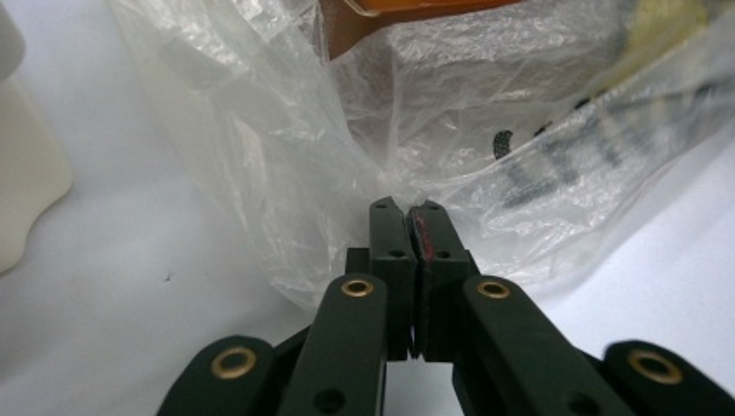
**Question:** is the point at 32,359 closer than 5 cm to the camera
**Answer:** No.

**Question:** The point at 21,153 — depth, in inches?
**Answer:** 4.0 in.

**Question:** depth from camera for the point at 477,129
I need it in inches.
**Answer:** 5.0 in.

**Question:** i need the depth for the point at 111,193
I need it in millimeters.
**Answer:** 102 mm.

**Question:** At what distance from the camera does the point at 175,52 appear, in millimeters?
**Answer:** 106 mm.

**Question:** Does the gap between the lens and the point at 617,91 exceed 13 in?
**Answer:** No.

